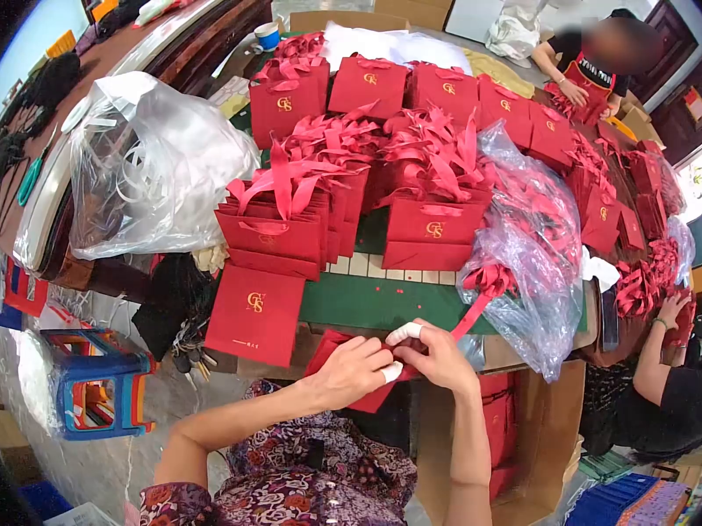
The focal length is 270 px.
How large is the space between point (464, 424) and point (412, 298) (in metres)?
0.221

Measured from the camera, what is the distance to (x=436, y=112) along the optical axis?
1.416ft

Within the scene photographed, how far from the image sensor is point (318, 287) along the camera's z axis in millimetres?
439

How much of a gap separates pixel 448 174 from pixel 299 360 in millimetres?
355

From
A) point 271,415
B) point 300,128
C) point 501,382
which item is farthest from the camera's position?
point 501,382

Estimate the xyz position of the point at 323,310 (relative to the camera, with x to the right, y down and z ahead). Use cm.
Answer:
(-4.4, 7.6, 43.1)

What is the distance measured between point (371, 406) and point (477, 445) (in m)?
0.189

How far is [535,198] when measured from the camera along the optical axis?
39.6 cm

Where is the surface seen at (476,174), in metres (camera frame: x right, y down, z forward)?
(0.170, -0.121, 0.327)

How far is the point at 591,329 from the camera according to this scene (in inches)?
16.53

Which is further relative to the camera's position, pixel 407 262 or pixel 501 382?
pixel 501 382

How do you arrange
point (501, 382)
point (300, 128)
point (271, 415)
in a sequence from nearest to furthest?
point (271, 415) < point (300, 128) < point (501, 382)

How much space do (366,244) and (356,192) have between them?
102 millimetres

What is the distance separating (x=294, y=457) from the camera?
1.281 ft

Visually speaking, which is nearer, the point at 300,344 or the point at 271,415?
the point at 271,415

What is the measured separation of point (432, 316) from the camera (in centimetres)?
42.6

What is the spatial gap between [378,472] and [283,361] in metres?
0.289

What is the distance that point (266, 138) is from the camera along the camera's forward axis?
472mm

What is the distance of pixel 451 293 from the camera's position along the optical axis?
441mm

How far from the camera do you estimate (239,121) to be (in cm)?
52.7

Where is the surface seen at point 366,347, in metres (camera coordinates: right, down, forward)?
(0.018, 0.103, 0.316)

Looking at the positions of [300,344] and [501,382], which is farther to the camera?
[501,382]

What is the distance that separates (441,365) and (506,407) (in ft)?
1.902
